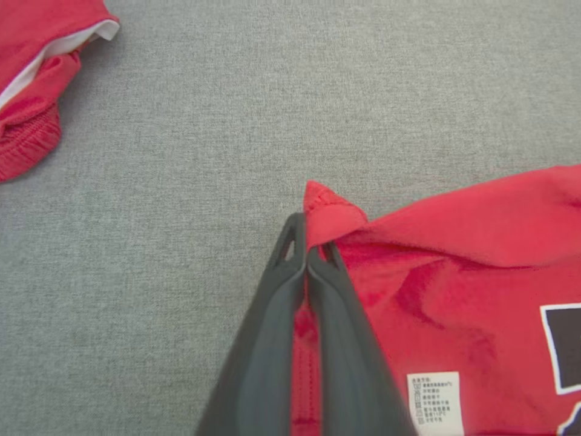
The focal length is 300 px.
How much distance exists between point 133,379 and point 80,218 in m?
0.090

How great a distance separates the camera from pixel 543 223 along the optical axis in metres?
0.162

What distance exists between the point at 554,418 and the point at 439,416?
62mm

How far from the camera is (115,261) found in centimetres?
15.8

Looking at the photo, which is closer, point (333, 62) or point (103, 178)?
point (103, 178)

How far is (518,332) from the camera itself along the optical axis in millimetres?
156

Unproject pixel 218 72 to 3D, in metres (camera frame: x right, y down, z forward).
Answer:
(-0.047, -0.096, 0.191)

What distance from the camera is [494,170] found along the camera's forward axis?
174 millimetres

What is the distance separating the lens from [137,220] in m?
0.163

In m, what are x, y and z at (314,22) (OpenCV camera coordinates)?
(0.017, -0.140, 0.205)

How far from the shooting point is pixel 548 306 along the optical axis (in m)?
0.160

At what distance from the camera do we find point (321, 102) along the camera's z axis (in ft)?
0.606

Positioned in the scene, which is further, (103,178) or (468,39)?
(468,39)

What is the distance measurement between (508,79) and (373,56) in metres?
0.095

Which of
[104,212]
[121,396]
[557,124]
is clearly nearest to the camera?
[121,396]

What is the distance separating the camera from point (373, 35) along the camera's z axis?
0.203m

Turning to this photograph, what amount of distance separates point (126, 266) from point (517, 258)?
21.3 cm

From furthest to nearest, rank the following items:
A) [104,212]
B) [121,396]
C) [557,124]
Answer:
[557,124], [104,212], [121,396]

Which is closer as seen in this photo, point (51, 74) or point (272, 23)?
point (51, 74)

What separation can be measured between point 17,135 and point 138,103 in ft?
0.215

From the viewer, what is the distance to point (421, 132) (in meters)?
0.180

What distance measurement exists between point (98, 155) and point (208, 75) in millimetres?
83

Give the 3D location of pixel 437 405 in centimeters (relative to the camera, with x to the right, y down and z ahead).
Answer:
(7.4, 9.4, 14.7)
